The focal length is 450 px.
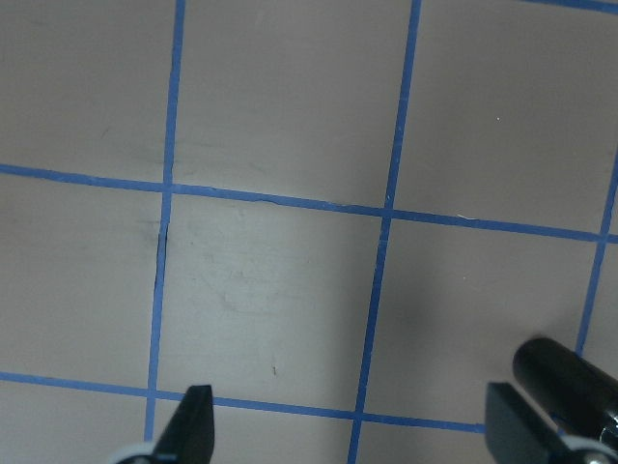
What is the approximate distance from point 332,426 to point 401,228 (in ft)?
0.80

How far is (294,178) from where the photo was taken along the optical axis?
0.48 metres

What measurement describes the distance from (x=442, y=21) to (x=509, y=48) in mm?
75

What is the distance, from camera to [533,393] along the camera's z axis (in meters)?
0.46

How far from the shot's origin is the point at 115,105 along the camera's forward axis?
1.540 feet

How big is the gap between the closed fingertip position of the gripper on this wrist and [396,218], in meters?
0.34

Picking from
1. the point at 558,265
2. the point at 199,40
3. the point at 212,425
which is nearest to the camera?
the point at 212,425

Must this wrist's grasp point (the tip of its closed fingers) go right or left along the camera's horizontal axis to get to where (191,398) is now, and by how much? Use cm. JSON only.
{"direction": "left", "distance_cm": 4.8}

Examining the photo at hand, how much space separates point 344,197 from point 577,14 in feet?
1.00

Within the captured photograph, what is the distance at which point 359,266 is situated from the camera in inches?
19.44

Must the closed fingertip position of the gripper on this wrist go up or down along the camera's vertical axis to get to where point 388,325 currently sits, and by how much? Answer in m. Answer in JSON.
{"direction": "down", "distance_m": 0.047}

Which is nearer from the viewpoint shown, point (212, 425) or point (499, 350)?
point (212, 425)

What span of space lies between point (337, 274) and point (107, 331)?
267 mm

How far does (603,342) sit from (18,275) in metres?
0.66

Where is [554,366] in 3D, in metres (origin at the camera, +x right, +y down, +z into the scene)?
(0.241, 0.135, 0.445)

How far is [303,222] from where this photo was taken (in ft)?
1.60

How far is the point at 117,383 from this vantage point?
511mm

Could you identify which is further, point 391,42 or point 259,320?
point 259,320

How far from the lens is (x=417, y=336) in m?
0.51

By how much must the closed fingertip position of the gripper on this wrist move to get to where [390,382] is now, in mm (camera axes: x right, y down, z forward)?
(77, 115, 352)

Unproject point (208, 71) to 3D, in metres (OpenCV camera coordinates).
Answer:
(-0.109, -0.167, 0.465)

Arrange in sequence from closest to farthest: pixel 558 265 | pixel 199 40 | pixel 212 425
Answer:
pixel 212 425
pixel 199 40
pixel 558 265

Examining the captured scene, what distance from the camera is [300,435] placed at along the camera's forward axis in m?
0.52

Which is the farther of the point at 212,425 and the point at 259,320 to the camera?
the point at 259,320

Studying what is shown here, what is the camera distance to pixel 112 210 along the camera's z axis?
48.4cm

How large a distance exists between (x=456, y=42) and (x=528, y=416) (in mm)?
429

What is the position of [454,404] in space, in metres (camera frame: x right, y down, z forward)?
(0.163, 0.201, 0.517)
